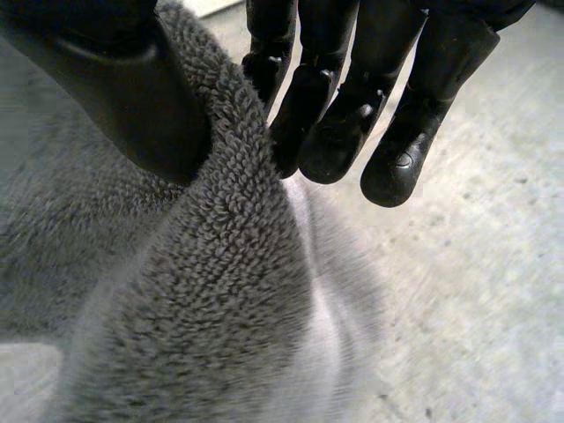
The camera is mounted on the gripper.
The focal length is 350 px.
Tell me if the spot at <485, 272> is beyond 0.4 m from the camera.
Yes.
